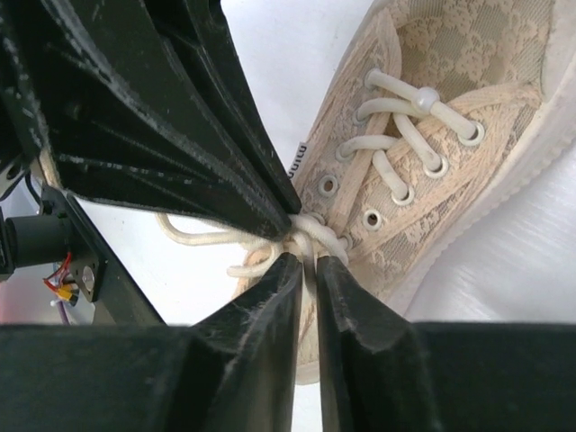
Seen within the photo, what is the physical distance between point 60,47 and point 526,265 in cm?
18.2

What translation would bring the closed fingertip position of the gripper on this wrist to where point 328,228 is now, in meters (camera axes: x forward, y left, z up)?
(0.004, -0.008, 0.013)

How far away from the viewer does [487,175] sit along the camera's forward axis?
13.0 centimetres

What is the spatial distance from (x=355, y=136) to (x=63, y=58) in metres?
0.101

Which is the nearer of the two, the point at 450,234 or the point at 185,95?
the point at 185,95

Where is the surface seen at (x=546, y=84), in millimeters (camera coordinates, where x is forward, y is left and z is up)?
(115, -81, 41)

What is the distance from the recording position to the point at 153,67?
9.3cm

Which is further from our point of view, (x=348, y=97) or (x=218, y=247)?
(x=218, y=247)

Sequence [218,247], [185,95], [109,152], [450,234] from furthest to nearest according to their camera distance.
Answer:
[218,247] > [450,234] > [109,152] > [185,95]

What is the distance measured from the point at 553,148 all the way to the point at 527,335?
0.134 metres

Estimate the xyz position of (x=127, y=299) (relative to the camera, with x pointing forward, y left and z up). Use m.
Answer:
(0.435, 0.174, -0.091)

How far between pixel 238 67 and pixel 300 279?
7.0cm

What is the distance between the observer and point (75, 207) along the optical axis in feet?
1.672

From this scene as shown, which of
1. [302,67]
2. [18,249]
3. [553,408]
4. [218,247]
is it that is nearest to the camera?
[553,408]

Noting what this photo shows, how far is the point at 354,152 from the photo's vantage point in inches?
6.06

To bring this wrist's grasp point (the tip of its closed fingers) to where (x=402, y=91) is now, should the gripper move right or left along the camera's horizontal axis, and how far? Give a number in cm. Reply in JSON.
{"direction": "right", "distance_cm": 3.4}

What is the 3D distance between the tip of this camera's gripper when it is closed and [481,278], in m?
0.089

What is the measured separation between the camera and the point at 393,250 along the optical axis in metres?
0.146

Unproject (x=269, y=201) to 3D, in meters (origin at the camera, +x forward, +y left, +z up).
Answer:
(0.135, 0.006, 0.005)

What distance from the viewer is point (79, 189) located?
13.1 centimetres

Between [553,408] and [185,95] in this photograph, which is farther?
[185,95]

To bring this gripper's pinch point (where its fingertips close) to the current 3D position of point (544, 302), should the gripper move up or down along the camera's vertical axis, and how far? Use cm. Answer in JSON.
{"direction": "down", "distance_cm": 2.0}

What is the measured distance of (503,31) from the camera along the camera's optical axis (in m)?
0.126

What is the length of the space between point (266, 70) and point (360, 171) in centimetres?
14.8

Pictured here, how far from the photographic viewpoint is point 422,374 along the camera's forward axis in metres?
0.035

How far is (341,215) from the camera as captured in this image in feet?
0.498

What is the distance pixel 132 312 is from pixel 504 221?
0.385 meters
